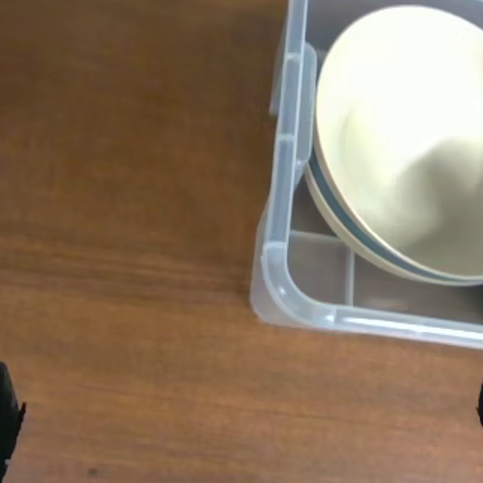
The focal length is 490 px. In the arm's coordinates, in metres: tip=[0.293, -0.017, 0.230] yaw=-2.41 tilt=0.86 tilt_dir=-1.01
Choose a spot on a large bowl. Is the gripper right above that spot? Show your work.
Large bowl: at (440, 159)
Where the gripper would land: (179, 403)
Error right in the picture ≈ 0.195 m
Error up in the picture ≈ 0.185 m
Picture right, in the arm's axes = (cos(yaw), sin(yaw)) = (cos(-2.41), sin(-2.41)) = (-0.744, -0.668)
Picture up, in the arm's axes = (-sin(yaw), cos(yaw)) = (0.668, -0.744)
Move = error right × picture right + error up × picture up = 0.195 × (-0.744, -0.668) + 0.185 × (0.668, -0.744) = (-0.022, -0.268) m
New position = tip + move = (0.293, -0.017) + (-0.022, -0.268) = (0.271, -0.285) m
Length of the move = √((-0.022)² + (-0.268)²) = 0.269 m
Lined up (within 0.02 m)? 0.269 ≥ 0.02, so no
